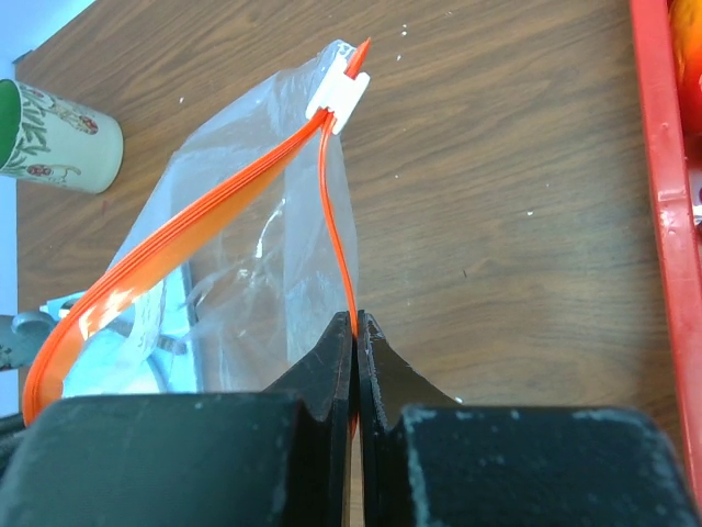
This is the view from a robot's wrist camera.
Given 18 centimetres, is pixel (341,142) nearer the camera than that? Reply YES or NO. NO.
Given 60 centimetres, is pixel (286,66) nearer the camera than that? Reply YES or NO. YES.
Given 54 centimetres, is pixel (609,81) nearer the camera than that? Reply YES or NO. YES.
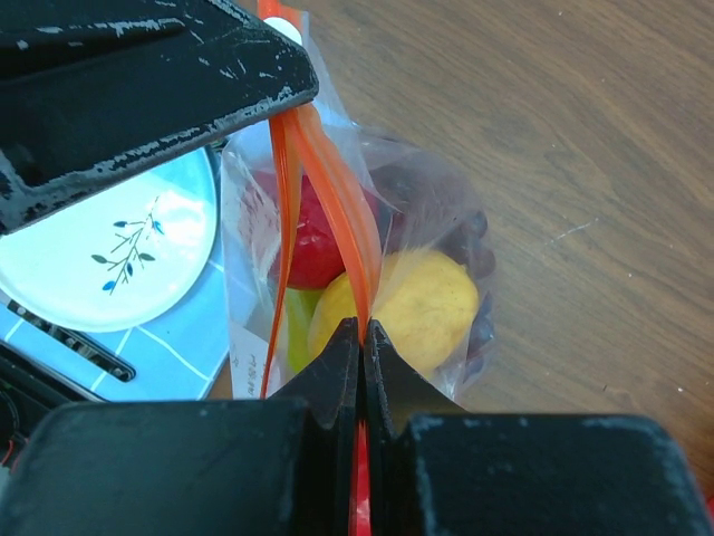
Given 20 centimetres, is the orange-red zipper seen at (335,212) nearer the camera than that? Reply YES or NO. YES.
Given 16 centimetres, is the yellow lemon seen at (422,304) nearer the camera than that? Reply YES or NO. NO.
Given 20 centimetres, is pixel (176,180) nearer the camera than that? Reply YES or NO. NO.
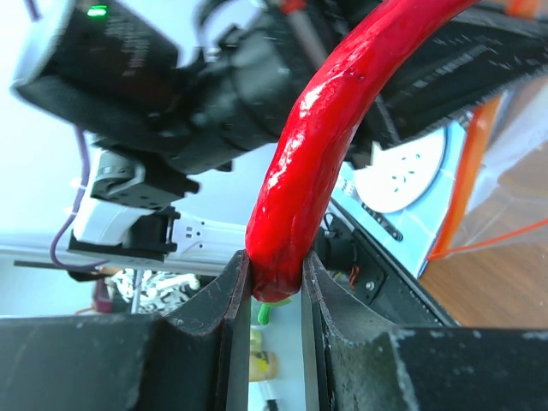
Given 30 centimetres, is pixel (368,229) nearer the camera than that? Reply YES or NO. NO.
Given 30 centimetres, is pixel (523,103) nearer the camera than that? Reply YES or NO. NO.
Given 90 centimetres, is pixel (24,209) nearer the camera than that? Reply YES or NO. YES.
